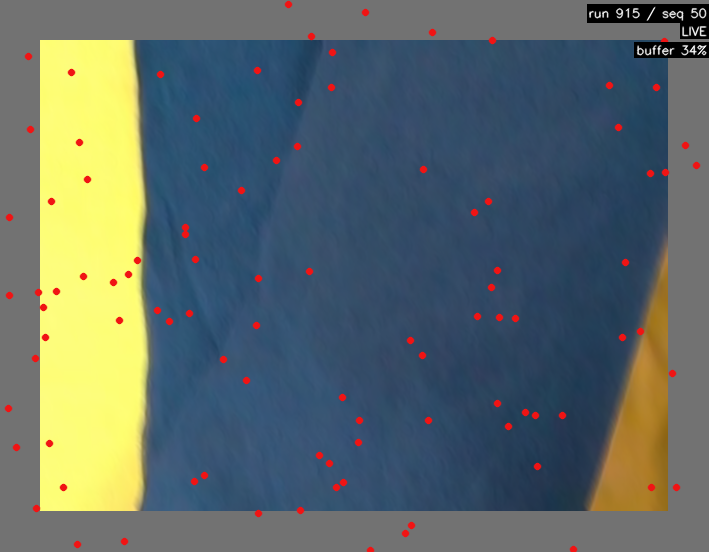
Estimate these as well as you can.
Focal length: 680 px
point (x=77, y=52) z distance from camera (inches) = 6
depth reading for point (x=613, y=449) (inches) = 5
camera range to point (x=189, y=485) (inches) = 6
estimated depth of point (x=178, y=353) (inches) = 6
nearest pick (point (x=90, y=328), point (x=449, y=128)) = point (x=449, y=128)
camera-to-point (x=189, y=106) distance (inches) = 6
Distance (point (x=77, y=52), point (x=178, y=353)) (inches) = 3
